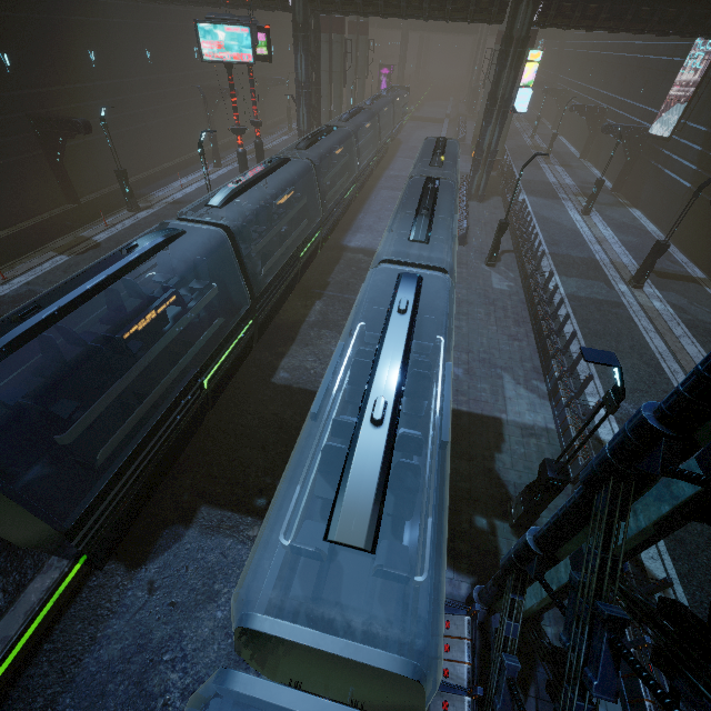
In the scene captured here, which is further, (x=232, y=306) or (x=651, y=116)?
(x=651, y=116)

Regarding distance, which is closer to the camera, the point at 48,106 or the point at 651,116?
the point at 48,106

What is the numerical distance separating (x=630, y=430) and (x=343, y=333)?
1347 centimetres

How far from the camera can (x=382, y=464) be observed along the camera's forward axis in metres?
4.55

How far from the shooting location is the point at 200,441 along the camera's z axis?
11883 millimetres

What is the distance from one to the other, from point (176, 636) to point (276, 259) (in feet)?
39.7

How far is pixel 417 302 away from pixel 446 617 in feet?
21.4

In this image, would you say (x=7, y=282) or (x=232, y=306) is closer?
(x=232, y=306)

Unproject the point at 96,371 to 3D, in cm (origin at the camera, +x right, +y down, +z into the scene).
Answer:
(-564, 35, 772)

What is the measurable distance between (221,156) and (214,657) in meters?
37.5

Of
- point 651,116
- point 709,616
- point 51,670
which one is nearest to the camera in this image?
point 709,616

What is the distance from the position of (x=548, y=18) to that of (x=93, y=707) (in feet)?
110

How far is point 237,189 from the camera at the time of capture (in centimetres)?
1226

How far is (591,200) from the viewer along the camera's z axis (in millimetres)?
26000

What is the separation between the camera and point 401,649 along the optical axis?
6.13 meters

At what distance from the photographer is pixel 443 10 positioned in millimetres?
21312

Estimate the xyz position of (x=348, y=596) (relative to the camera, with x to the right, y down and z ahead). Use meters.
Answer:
(-0.11, 3.53, 5.21)

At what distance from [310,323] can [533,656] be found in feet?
44.7

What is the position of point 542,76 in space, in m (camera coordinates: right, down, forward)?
(36.10, -53.89, 68.56)

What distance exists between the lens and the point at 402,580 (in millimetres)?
4793

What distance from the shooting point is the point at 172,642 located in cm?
801

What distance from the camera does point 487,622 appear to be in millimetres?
7684

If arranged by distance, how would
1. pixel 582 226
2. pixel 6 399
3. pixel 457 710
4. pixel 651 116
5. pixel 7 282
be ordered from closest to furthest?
pixel 457 710, pixel 6 399, pixel 7 282, pixel 582 226, pixel 651 116
